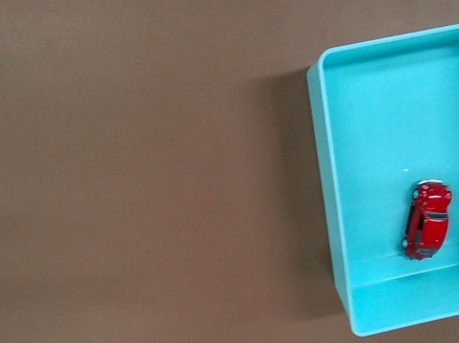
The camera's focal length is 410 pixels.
**Question:** If the robot picked up the blue box at pixel (452,104) and carried it over to the glossy red toy car, would it move up or down in the image?
**Answer:** down

**Question:** Which horizontal direction must the blue box at pixel (452,104) itself travel to be centred in the picture?
**Answer:** left

**Question:** Must the glossy red toy car go left or right to be in the horizontal centre of the picture?
**Answer:** left

